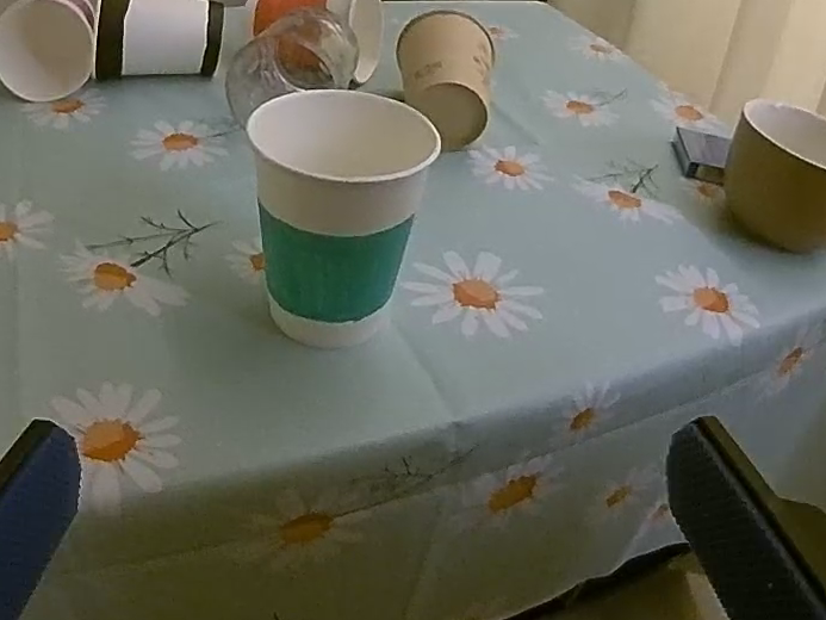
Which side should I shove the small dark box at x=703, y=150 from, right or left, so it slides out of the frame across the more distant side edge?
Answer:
Right
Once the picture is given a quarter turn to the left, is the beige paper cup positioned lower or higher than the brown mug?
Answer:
Lower
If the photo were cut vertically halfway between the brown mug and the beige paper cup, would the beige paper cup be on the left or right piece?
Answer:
Left
